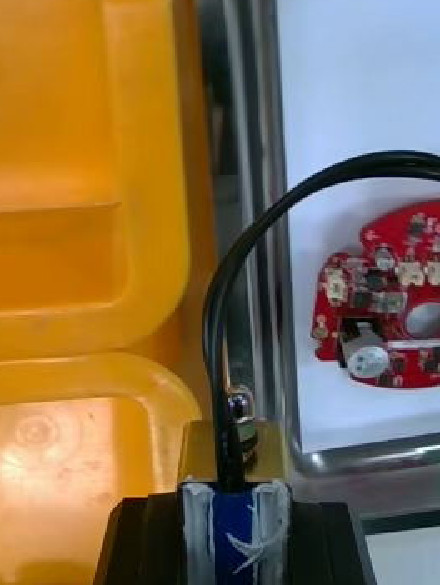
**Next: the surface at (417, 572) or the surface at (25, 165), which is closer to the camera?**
The surface at (25, 165), by the look of it.

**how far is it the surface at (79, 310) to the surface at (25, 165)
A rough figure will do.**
~0.07m

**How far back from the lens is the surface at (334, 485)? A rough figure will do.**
About 0.28m from the camera.

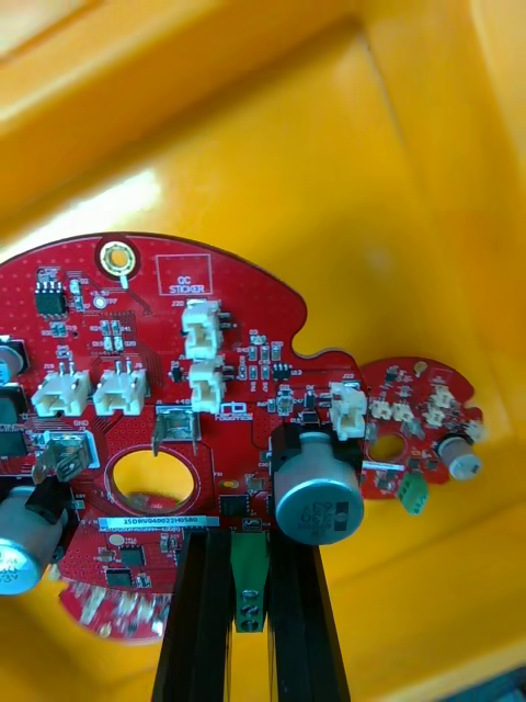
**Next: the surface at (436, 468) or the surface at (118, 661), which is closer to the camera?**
The surface at (436, 468), by the look of it.

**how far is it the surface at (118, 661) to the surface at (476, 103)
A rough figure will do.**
~0.35m

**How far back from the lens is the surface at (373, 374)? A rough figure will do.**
About 0.21m from the camera.

